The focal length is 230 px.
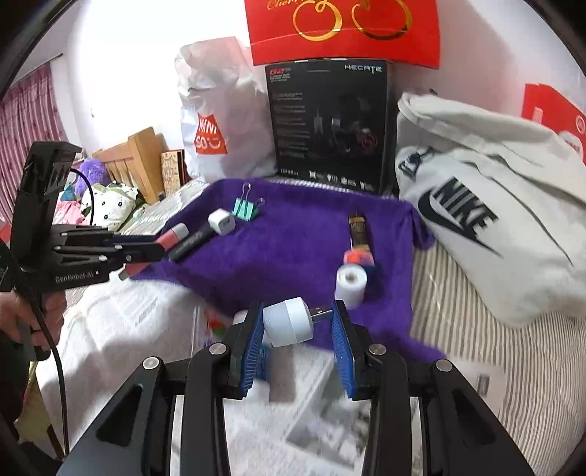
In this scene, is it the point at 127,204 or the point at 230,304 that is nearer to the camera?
the point at 230,304

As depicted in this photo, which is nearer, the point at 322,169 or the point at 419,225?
the point at 419,225

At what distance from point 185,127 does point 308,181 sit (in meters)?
0.306

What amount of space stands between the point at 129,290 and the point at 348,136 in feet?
1.351

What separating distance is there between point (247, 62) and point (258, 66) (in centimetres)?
2.2

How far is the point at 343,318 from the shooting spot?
0.331ft

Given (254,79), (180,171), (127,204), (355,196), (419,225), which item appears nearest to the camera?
(419,225)

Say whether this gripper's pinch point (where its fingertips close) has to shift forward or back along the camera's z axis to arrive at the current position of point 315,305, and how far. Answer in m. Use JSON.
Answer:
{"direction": "forward", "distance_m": 0.093}

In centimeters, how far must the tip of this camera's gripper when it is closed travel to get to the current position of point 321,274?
12.5

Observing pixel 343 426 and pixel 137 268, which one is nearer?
pixel 343 426

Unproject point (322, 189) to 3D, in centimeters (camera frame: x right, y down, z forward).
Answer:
(3.6, -9.0, 32.8)

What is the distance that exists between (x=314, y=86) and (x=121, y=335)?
0.449 m

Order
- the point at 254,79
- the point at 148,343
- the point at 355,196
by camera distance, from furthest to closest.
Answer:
1. the point at 254,79
2. the point at 355,196
3. the point at 148,343

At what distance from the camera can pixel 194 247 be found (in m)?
0.297

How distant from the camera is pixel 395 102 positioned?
27.0 centimetres

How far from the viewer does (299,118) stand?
0.347m

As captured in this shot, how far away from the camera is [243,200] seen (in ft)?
1.130

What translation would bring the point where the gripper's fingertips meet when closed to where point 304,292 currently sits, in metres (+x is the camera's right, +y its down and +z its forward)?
(0.005, 0.009, 0.106)

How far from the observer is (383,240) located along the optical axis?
0.282m

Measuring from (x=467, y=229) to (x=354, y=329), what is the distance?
0.686 feet

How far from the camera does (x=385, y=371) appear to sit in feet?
0.210

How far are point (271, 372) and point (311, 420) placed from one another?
5.6cm

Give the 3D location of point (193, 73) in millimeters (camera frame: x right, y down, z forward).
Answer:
(-170, -285, 253)

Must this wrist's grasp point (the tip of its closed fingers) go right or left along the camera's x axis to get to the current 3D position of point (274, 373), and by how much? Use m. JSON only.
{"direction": "left", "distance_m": 0.022}

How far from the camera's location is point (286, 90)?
31.7 cm

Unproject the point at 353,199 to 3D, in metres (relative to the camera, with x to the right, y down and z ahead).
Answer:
(0.081, -0.073, 0.313)

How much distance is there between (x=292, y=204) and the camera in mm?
354
